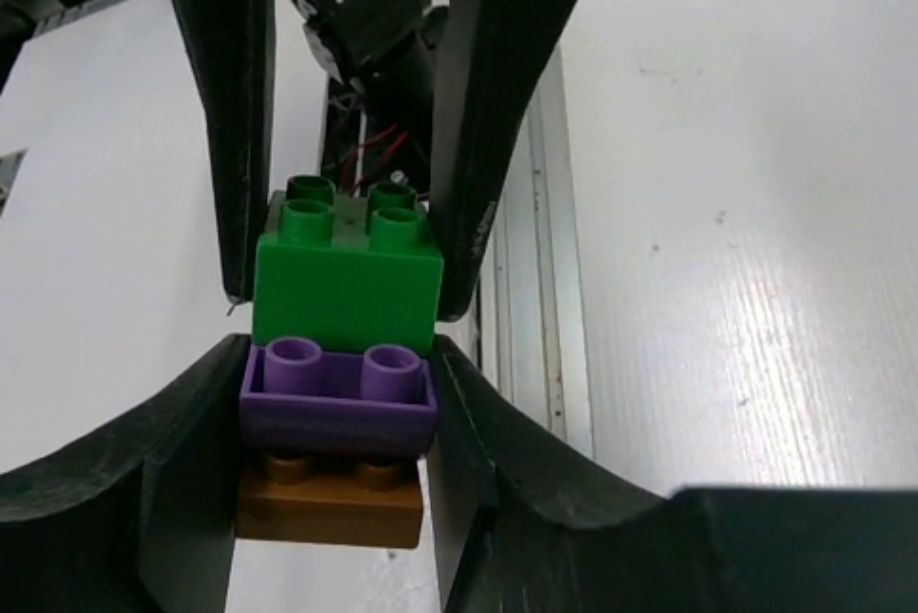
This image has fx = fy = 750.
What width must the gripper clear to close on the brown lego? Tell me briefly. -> I'd say 14 mm.
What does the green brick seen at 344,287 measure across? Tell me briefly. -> My estimate is 31 mm.
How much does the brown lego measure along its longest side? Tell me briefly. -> I'd say 30 mm.
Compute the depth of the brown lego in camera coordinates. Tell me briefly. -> Estimated at 122 mm.
